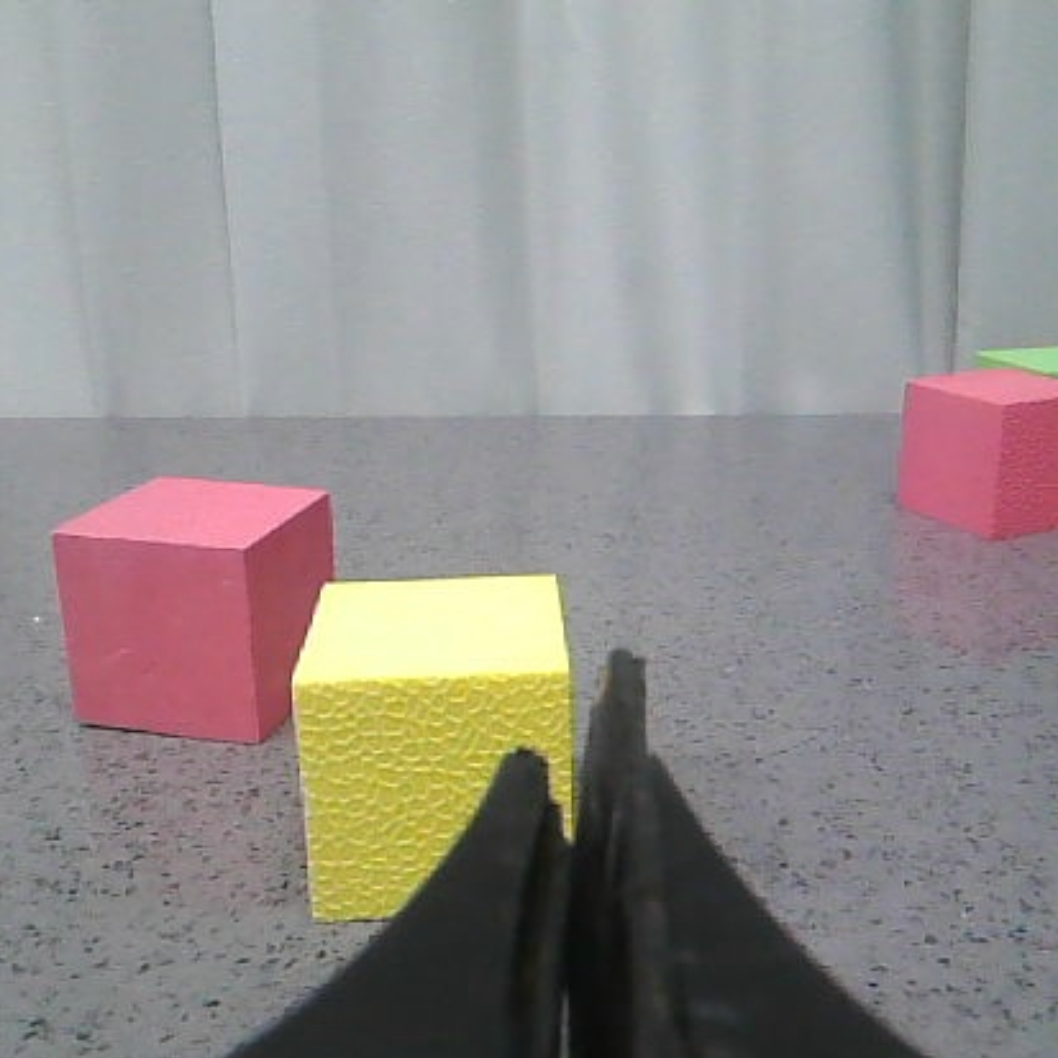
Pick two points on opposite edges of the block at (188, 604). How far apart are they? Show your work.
Real span ≈ 7.9 cm
Edge pixels: (177, 733), (199, 481)
Span in the image = √((199 - 177)² + (733 - 481)²) = 253 px
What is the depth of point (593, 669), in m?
0.417
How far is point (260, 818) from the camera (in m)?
0.329
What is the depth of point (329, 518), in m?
0.400
